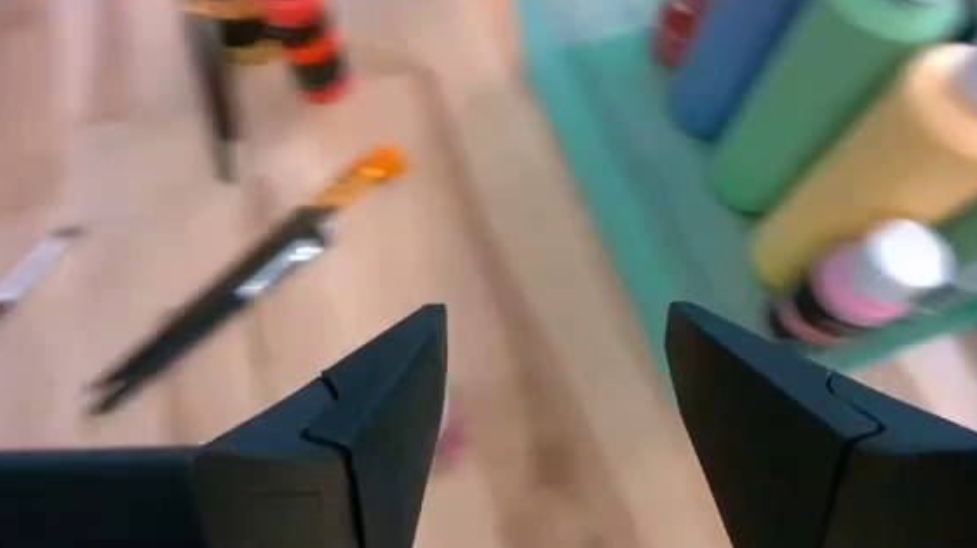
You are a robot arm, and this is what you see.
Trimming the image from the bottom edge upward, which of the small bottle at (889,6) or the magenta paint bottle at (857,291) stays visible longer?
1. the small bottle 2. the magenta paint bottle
1.
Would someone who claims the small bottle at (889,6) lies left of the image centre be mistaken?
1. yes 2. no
1.
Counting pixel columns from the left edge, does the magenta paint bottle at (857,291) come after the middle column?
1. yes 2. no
1.
